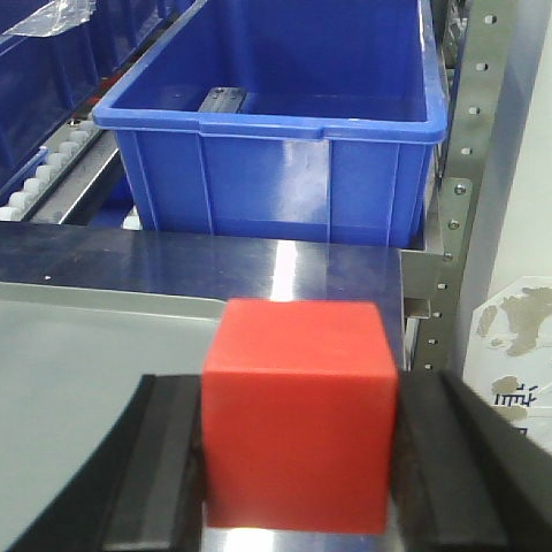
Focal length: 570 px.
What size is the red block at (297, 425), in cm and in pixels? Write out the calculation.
Real span ~ 4.6 cm
Endpoints: (293, 529), (303, 301)
Span in the image = sqrt((303 - 293)**2 + (529 - 301)**2) = 228 px
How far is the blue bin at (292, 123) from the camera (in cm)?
54.7
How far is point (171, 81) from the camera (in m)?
0.73
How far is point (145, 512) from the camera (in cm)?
7.7
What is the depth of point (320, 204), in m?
0.60
